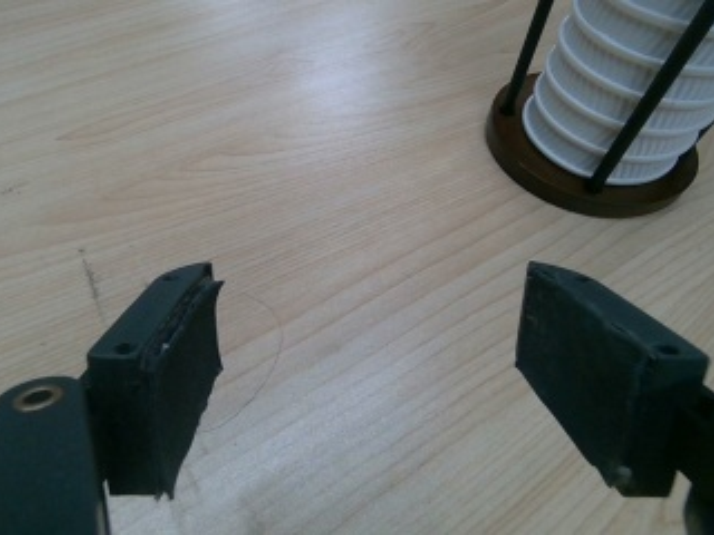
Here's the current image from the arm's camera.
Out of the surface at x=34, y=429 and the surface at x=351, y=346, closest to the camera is the surface at x=34, y=429.
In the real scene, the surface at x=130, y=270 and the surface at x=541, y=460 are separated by 17.9 centimeters, point to point.
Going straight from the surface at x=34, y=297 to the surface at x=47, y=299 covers 0.6 centimeters.
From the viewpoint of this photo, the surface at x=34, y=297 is 19.1 centimeters away.
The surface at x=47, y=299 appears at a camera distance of 19.2 centimeters.
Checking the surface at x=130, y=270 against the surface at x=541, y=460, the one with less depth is the surface at x=541, y=460.
